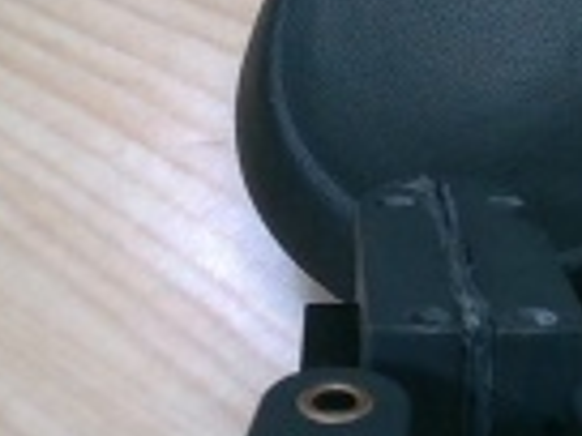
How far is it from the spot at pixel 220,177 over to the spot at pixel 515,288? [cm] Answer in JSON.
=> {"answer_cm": 8}
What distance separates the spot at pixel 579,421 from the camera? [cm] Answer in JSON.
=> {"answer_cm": 7}
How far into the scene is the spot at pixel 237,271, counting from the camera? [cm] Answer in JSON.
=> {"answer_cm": 14}
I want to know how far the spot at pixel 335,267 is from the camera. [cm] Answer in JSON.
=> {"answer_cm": 11}
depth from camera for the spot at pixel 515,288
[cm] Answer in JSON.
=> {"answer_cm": 8}
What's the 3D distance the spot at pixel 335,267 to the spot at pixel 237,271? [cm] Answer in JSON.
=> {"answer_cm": 4}
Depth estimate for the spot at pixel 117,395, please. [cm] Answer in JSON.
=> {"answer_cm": 14}
